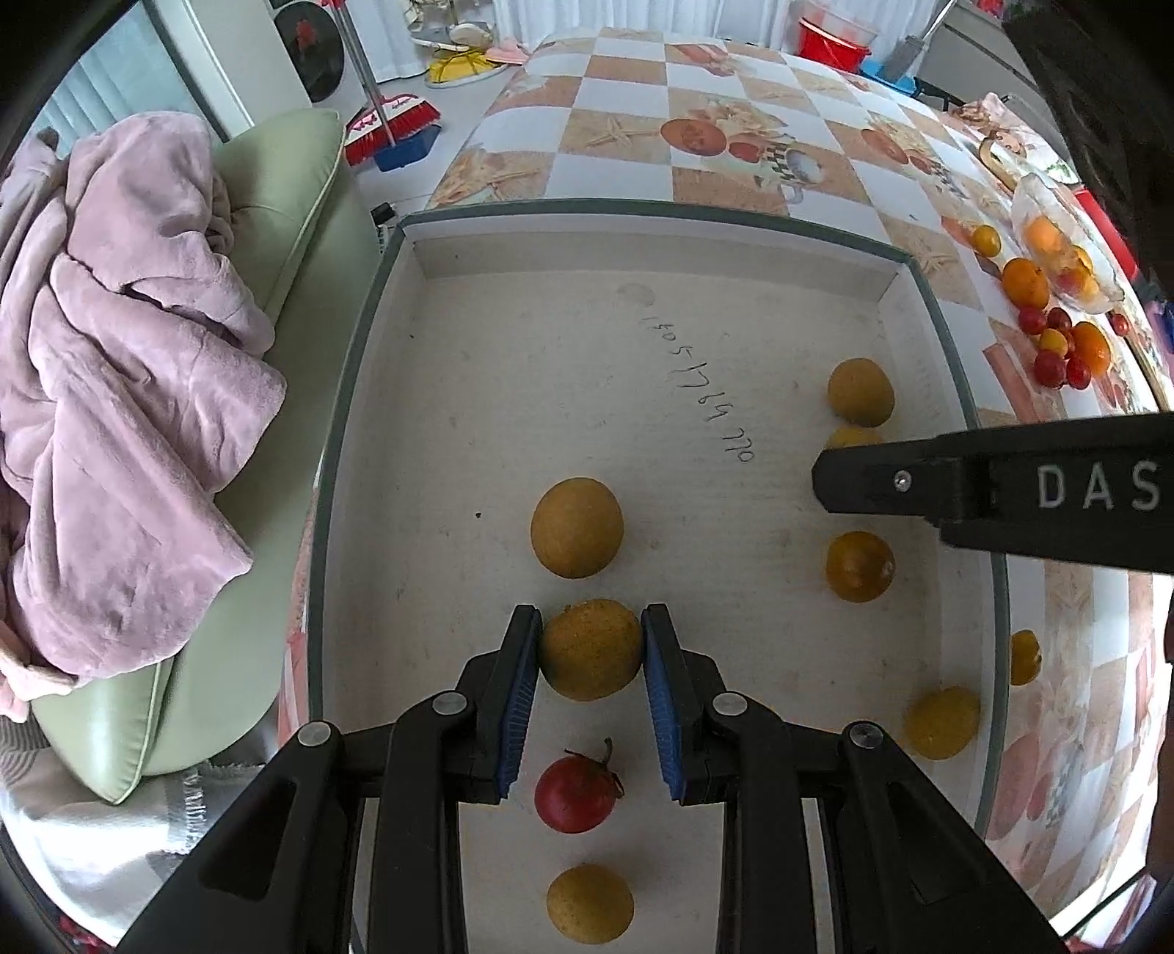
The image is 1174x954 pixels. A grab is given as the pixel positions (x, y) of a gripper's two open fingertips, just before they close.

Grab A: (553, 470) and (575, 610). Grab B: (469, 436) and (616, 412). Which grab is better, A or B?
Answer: A

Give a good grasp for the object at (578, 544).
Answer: [[497, 548], [657, 523]]

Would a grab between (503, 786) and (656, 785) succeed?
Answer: Yes

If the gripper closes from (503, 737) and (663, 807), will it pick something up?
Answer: Yes

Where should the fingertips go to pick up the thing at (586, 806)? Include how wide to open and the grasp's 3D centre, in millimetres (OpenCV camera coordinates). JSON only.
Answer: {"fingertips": [[503, 779], [656, 789]], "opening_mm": 45, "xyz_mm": [-3, 83, 113]}

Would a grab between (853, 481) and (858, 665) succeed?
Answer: Yes

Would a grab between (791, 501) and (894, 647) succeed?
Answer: No

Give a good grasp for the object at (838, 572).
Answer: [[845, 486], [851, 658]]

